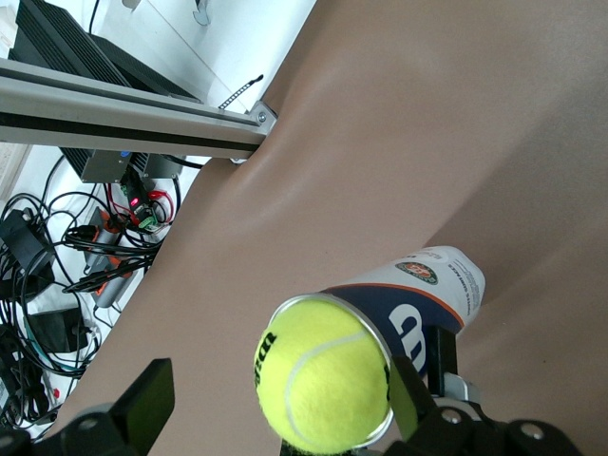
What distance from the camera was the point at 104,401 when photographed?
0.70 metres

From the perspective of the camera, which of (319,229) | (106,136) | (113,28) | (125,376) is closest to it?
(106,136)

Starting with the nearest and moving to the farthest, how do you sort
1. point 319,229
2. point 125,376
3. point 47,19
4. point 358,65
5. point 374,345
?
point 374,345, point 358,65, point 319,229, point 47,19, point 125,376

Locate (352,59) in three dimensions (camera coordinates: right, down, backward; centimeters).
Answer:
(4.7, -17.2, -37.0)

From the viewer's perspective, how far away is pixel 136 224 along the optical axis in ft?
1.90

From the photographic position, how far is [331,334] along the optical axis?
0.16 m

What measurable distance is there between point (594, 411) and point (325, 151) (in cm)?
33.0

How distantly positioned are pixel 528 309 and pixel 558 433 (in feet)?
0.83

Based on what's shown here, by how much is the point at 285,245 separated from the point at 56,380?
2.488ft

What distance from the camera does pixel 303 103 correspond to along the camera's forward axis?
1.320ft

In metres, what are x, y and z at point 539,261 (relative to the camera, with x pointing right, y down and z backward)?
(0.195, 0.027, -0.306)

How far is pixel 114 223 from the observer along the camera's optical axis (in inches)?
24.15

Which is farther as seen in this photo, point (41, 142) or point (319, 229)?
point (319, 229)

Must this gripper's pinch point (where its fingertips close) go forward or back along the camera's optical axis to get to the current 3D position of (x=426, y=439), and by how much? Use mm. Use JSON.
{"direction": "back", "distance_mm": 69}

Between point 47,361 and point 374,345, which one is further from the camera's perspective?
point 47,361

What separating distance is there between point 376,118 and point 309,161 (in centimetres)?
8.6

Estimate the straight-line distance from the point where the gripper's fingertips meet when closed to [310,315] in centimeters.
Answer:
2.4

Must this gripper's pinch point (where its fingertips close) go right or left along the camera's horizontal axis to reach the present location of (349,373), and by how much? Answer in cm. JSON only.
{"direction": "right", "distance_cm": 2.9}

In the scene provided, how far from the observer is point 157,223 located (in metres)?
0.57

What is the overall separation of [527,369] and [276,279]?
271mm

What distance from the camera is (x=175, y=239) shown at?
1.750 ft

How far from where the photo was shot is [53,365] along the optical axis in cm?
74.8

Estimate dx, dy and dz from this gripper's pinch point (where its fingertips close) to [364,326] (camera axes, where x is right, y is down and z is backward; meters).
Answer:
(0.037, -0.017, -0.001)

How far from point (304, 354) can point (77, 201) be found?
0.70m

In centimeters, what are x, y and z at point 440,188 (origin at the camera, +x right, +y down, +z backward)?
(12.5, -3.8, -34.1)

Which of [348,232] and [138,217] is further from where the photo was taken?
[138,217]

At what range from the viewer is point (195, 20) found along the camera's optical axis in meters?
0.49
